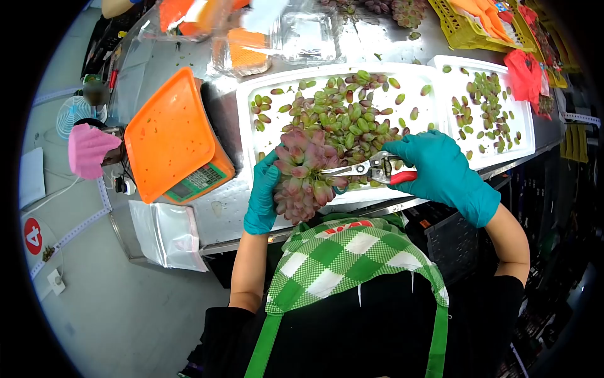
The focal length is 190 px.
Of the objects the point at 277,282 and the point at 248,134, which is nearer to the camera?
the point at 277,282

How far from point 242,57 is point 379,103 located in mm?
336

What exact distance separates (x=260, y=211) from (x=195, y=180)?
9.41 inches

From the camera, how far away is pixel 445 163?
0.544 feet

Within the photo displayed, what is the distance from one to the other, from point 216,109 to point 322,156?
0.357 m

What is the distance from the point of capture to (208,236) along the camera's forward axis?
0.518 metres

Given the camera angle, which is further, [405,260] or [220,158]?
[220,158]

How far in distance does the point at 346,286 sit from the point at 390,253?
2.29 inches

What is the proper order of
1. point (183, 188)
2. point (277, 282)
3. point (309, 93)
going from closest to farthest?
1. point (277, 282)
2. point (309, 93)
3. point (183, 188)

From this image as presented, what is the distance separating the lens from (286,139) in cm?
25.2

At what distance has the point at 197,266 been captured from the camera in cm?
54.6

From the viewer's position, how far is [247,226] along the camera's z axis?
1.006ft

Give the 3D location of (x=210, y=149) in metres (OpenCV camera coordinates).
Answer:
(-0.201, -0.086, 0.327)

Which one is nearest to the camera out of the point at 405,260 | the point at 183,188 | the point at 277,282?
the point at 405,260

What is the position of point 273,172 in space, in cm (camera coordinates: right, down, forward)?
(-5.1, -2.7, 23.5)

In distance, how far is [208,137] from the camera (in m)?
0.320

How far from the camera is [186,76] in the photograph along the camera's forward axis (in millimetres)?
284

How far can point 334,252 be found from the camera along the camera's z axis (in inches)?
8.00

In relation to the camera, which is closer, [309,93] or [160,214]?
[309,93]

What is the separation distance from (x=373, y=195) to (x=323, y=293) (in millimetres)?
279

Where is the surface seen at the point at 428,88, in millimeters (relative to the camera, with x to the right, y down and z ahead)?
(266, -247, 346)

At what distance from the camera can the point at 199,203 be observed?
0.492 metres

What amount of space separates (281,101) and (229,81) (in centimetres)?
17.4
